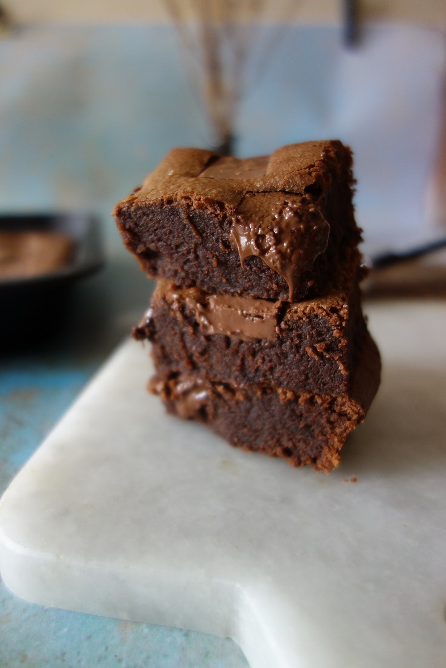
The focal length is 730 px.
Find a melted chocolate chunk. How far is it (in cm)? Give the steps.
Location: (280, 234)
Opposite edges: (237, 208), (319, 254)
Apparent span = sqrt((319 - 237)^2 + (254 - 208)^2) = 94 px
Real span: about 2.3 cm
Depth = focal length * real span / apparent span = 730 * 2.3 / 94 = 17.9 cm
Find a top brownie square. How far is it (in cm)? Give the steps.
Location: (244, 221)
Opposite edges: (120, 227), (352, 215)
Apparent span = sqrt((352 - 120)^2 + (227 - 215)^2) = 232 px
Real span: about 6.0 cm
Depth = focal length * real span / apparent span = 730 * 6.0 / 232 = 18.9 cm
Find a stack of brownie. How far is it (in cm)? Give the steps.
Location: (256, 296)
Opposite edges: (216, 154), (301, 464)
Apparent span = sqrt((301 - 216)^2 + (464 - 154)^2) = 321 px
Real span: about 8.6 cm
Depth = focal length * real span / apparent span = 730 * 8.6 / 321 = 19.6 cm
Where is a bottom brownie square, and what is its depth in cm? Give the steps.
Location: (275, 411)
Opposite edges: (167, 407), (364, 415)
Apparent span = sqrt((364 - 167)^2 + (415 - 407)^2) = 197 px
Real span: about 5.6 cm
Depth = focal length * real span / apparent span = 730 * 5.6 / 197 = 20.8 cm
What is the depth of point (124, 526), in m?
0.185
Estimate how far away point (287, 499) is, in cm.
19.5
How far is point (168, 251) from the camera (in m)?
0.199
